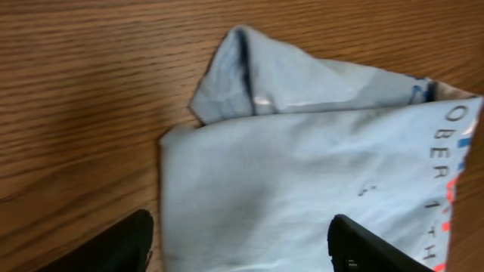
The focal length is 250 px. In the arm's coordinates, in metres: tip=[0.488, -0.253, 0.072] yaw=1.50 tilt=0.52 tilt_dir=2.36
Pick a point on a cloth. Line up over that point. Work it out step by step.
Cloth: pixel (335, 137)
Spot straight below the gripper: (204, 182)
Gap right in the picture ~ 0.088 m
Gap up in the picture ~ 0.029 m
Picture right, in the arm's axes = (cos(yaw), sin(yaw)) = (cos(1.50), sin(1.50)) = (0.071, 0.997)
Picture up, in the arm's axes = (-sin(yaw), cos(yaw)) = (-0.997, 0.071)
Move = gap right * picture right + gap up * picture up = 0.088 * (0.071, 0.997) + 0.029 * (-0.997, 0.071) = (-0.023, 0.090) m
Goal = tip + move = (0.488, -0.253) + (-0.023, 0.090) = (0.465, -0.163) m
Length of the move = sqrt((-0.023)**2 + 0.090**2) = 0.093 m
Already lined up (within 0.02 m)? 0.093 >= 0.02, so no
